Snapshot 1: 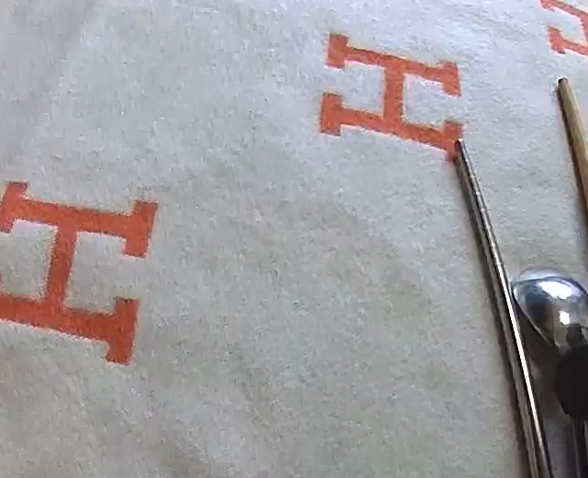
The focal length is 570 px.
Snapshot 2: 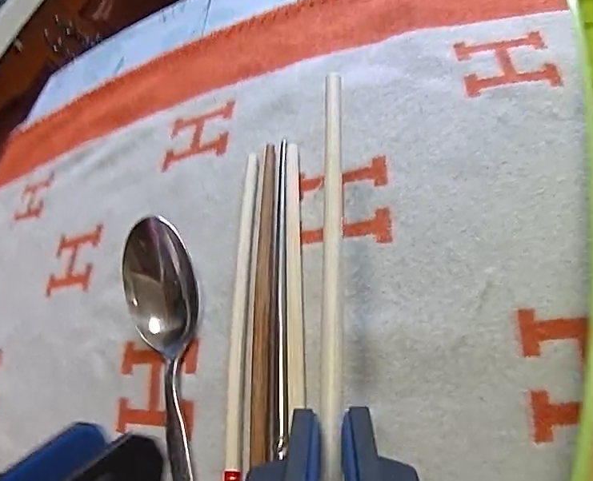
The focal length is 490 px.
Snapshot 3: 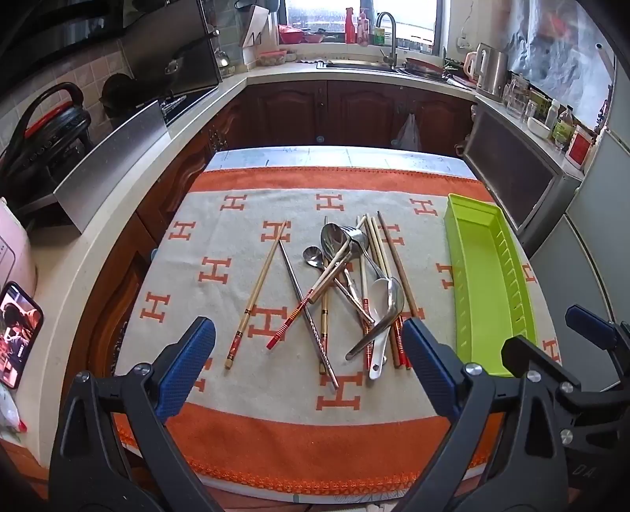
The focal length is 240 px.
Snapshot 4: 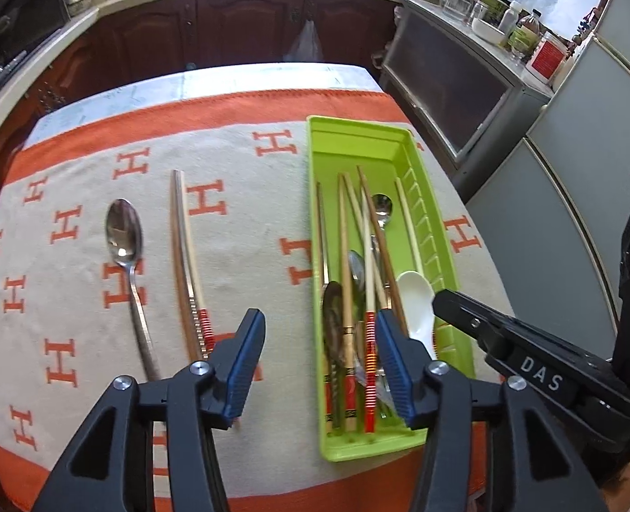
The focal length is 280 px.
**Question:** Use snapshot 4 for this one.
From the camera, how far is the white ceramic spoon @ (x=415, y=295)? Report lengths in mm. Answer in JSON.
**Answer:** {"value_mm": 228}

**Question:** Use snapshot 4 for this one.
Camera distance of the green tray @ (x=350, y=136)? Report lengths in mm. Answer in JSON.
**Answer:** {"value_mm": 281}

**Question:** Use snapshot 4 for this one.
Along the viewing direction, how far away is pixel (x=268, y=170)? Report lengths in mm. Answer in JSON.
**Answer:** {"value_mm": 278}

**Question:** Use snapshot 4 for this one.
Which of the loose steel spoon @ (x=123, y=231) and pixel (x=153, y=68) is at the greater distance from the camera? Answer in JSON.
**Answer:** {"value": "pixel (x=153, y=68)"}

